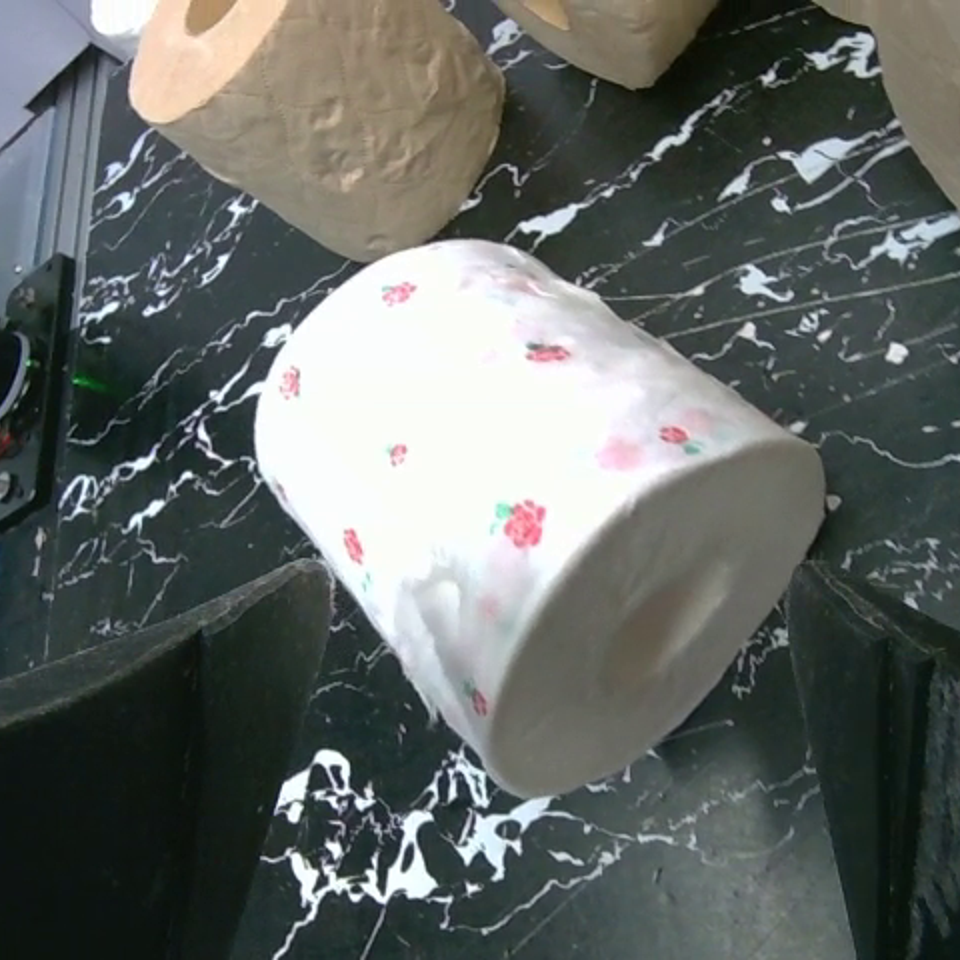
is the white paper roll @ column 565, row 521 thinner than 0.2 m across yes
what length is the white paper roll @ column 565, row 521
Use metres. 0.146 m
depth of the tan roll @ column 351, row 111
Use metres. 0.294 m
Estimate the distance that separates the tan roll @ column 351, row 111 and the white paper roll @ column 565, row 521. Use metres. 0.226 m
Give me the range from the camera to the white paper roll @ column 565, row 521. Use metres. 0.148 m
